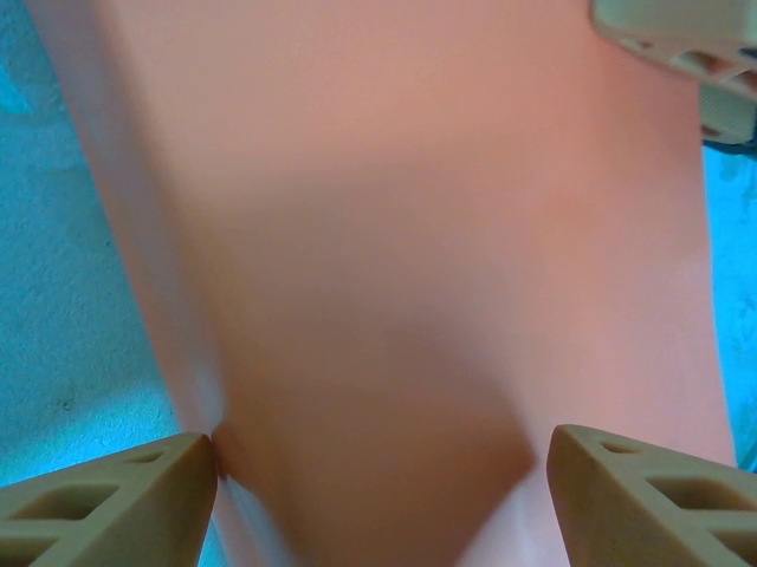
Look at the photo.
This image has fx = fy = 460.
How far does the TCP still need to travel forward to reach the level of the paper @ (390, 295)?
0.5 in

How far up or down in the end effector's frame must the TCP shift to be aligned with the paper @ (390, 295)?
up: 1.1 in

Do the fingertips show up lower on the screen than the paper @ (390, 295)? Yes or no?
yes

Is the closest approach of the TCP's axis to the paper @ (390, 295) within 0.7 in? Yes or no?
no

